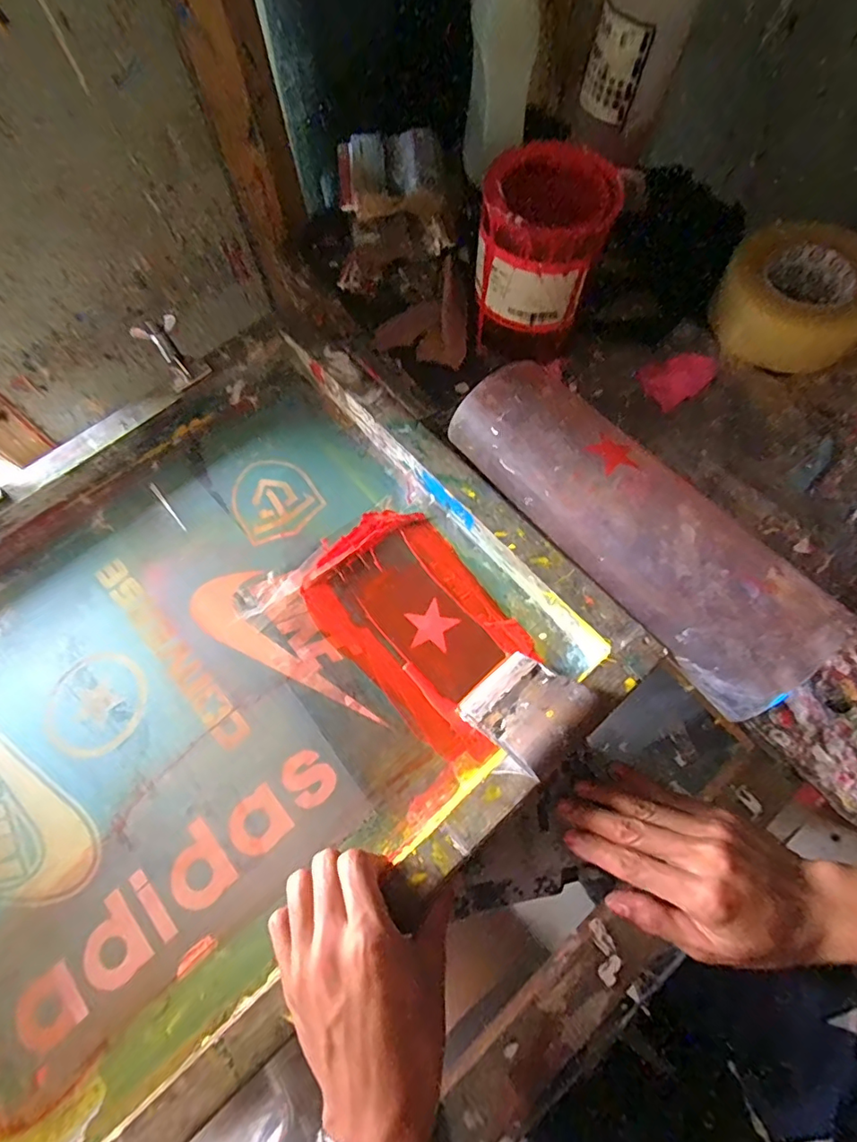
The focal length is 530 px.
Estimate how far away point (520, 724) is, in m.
0.330
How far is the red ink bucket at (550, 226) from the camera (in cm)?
44.4
